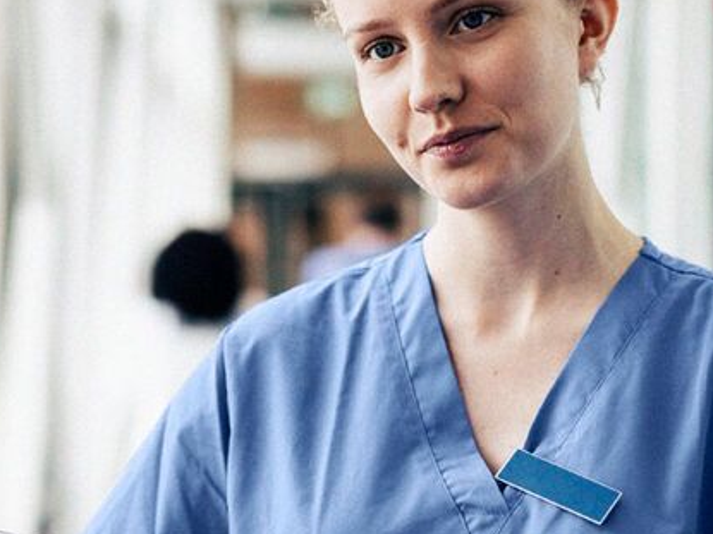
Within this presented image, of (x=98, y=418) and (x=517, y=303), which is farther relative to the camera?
(x=98, y=418)

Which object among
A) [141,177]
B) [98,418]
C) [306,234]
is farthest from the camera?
[306,234]

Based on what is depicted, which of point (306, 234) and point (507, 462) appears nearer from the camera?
point (507, 462)

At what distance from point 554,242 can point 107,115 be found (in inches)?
206

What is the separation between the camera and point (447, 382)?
4.17 feet

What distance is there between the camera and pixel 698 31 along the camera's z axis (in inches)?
127

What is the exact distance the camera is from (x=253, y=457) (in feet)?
4.13

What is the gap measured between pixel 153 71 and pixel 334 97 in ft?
11.0

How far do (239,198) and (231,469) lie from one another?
936 centimetres

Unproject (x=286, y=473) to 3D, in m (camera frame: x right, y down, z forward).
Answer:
(-0.06, 0.16, 1.23)

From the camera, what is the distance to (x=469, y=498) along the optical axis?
1200mm

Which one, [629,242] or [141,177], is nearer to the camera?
[629,242]

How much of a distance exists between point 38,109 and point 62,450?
1.09 metres

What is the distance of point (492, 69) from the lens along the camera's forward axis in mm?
1217

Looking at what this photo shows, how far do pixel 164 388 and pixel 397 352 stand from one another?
2.77 m

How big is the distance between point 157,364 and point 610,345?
11.7 ft

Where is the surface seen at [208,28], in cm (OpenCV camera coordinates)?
(-96, -156, 998)

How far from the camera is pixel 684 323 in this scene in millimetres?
1245

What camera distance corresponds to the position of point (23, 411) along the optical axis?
3.99m

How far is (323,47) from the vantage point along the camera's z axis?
10685mm

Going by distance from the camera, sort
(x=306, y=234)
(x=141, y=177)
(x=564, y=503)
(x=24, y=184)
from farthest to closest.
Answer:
(x=306, y=234)
(x=141, y=177)
(x=24, y=184)
(x=564, y=503)

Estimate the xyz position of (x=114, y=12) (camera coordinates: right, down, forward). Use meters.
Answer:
(-0.98, -1.03, 6.20)

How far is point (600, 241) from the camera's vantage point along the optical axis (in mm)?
1297
